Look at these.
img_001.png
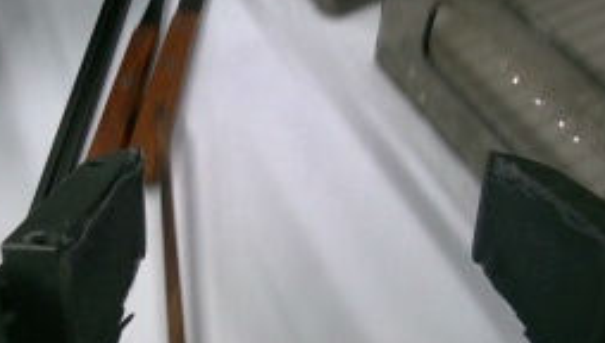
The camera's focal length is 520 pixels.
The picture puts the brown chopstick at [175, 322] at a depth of 18.1 cm.
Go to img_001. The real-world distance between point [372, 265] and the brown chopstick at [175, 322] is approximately 7.3 cm.
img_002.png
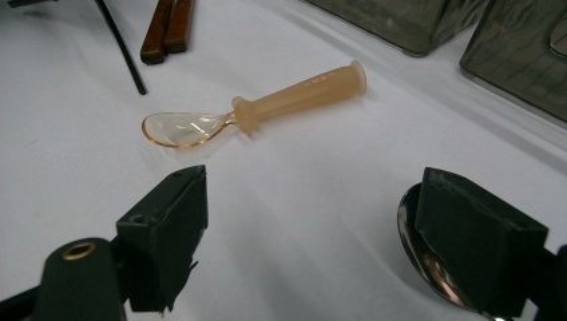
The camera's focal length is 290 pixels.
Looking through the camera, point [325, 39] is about 22.1 cm away.
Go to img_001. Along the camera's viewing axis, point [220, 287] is 18.9 cm out.
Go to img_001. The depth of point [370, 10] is 26.4 cm.
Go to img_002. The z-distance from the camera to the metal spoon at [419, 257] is 10.5 cm.
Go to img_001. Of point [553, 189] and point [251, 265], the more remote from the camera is point [251, 265].
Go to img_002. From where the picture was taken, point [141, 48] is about 21.7 cm away.
